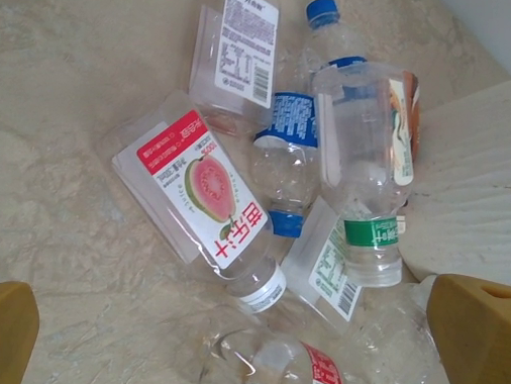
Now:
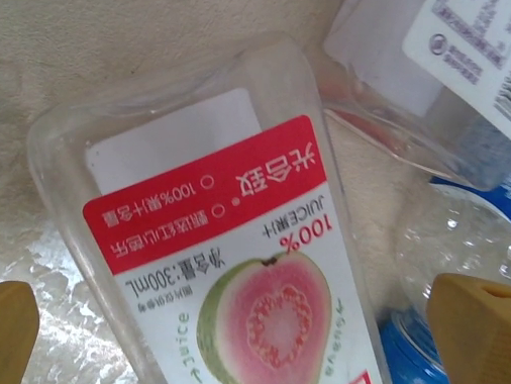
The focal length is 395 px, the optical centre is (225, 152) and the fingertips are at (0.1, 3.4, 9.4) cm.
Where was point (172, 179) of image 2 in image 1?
[161, 136]
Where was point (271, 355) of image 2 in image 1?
[214, 195]
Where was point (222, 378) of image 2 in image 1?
[201, 208]
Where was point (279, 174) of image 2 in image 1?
[192, 129]
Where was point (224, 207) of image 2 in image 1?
[179, 142]
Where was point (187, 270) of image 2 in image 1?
[175, 167]
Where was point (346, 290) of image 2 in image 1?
[230, 167]
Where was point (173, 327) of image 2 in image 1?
[177, 191]
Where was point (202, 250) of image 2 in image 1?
[177, 159]
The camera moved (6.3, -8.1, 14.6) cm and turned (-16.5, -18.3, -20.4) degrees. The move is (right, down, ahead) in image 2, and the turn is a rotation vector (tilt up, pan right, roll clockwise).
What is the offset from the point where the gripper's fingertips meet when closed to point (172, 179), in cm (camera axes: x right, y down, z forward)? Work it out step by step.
Match in image 1: (161, 136)
Lens distortion: small
Corrected for the turn = (161, 136) rotated by (16.5, 18.3, 20.4) degrees = (318, 19)
Shift in y = 19 - 179 = -160 px
Pixels from centre = 19 - 152 = -133 px
Depth = (focal length * move down - pixels from centre * move ahead) / shift = (395 * (-8.1) - (-133) * 14.6) / (-160) = (-3199.5 - (-1941.8)) / (-160) = -1257.7 / (-160) = 7.9 cm
Right of the camera = (x - centre x) * depth / focal length = (172 - 225) * 7.9 / 395 = -1.1 cm
Down from the camera = (y - centre y) * depth / focal length = (179 - 152) * 7.9 / 395 = 0.5 cm
From the fingertips = (right, down, depth) - fingertips = (-1.1, 0.5, 7.9) - (0.1, 3.4, 9.4) = (-1.2, -2.9, -1.5) cm
If I closed now, would that point be between the fingertips? no
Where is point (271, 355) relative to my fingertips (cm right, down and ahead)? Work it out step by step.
Match in image 1: (214, 195)
Lens distortion: small
Corrected for the turn = (214, 195) rotated by (16.5, 18.3, 20.4) degrees = (348, 98)
Shift in y = 98 - 355 = -257 px
Pixels from centre = 98 - 152 = -54 px
Depth = (focal length * move down - pixels from centre * move ahead) / shift = (395 * (-8.1) - (-54) * 14.6) / (-257) = (-3199.5 - (-788.4)) / (-257) = -2411.1 / (-257) = 9.4 cm
Right of the camera = (x - centre x) * depth / focal length = (271 - 225) * 9.4 / 395 = 1.1 cm
Down from the camera = (y - centre y) * depth / focal length = (355 - 152) * 9.4 / 395 = 4.8 cm
From the fingertips = (right, down, depth) - fingertips = (1.1, 4.8, 9.4) - (0.1, 3.4, 9.4) = (1.0, 1.4, 0.0) cm
If I closed now, would that point be between the fingertips? maybe
